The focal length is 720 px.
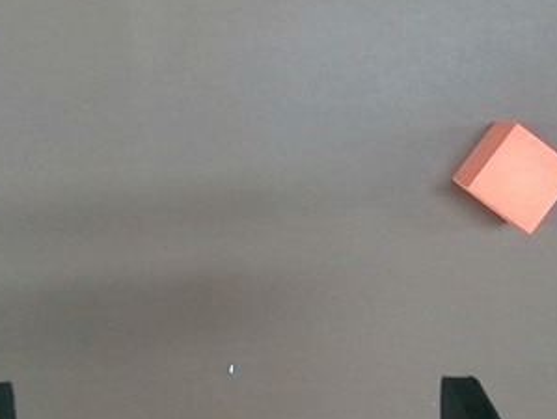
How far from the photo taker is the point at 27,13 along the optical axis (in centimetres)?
59.3

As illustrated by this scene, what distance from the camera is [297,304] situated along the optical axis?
0.620 metres

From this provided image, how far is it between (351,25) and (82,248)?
294 millimetres

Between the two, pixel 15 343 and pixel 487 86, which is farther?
pixel 15 343

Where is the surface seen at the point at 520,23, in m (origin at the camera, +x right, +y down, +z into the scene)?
(0.200, -0.154, 0.581)

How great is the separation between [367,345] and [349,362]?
0.021m

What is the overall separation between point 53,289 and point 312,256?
0.731 ft

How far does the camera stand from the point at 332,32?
1.926 ft

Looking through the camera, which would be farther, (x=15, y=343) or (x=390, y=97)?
(x=15, y=343)

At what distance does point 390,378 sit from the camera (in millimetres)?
627

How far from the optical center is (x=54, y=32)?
594mm

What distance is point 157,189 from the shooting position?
61.0 centimetres

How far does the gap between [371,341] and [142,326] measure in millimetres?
194

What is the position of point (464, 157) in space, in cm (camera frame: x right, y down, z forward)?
(15.4, -4.4, 59.8)

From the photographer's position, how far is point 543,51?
584mm

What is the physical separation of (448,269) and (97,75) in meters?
0.336

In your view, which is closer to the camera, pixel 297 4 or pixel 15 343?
pixel 297 4

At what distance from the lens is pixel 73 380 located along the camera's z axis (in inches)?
25.02

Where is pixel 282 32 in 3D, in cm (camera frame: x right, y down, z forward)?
(0.3, -14.7, 58.8)

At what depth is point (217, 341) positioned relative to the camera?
0.627 m

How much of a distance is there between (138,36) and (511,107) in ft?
1.036
